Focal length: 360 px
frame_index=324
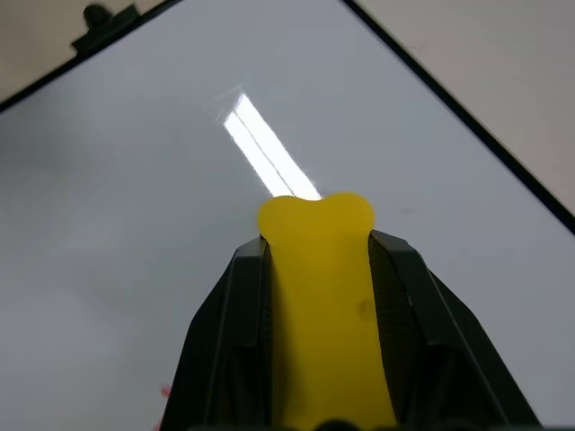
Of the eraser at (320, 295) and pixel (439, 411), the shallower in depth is pixel (439, 411).
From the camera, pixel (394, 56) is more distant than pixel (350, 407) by 6.5 centimetres.
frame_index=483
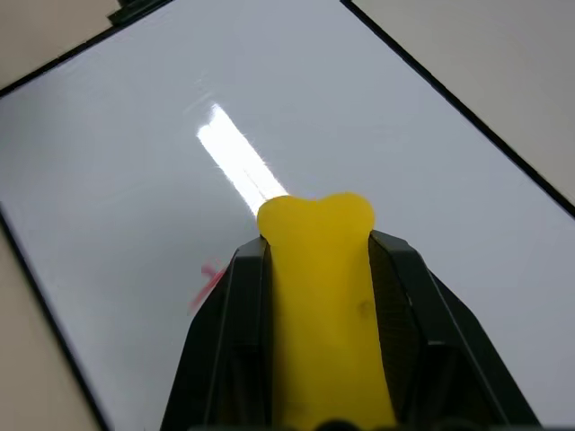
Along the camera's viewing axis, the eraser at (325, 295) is 8.9 centimetres out.
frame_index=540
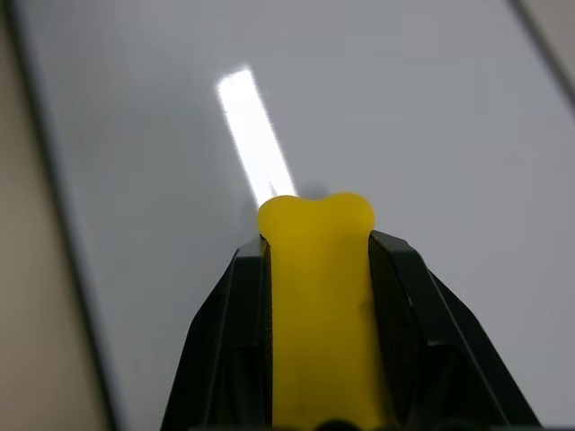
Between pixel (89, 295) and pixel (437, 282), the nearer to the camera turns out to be pixel (437, 282).
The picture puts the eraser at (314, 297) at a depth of 8.7 centimetres.
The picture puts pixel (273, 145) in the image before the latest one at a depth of 15.9 centimetres.
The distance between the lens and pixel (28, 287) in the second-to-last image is 14.1 centimetres.
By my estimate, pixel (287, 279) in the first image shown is 9.3 centimetres from the camera.
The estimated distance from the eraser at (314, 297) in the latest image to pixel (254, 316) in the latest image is 2.6 centimetres.
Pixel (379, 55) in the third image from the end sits 14.7 centimetres from the camera.
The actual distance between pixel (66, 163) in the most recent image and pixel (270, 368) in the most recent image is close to 9.8 centimetres.
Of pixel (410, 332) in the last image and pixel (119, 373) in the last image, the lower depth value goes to pixel (410, 332) in the last image.
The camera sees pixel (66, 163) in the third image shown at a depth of 11.7 centimetres.
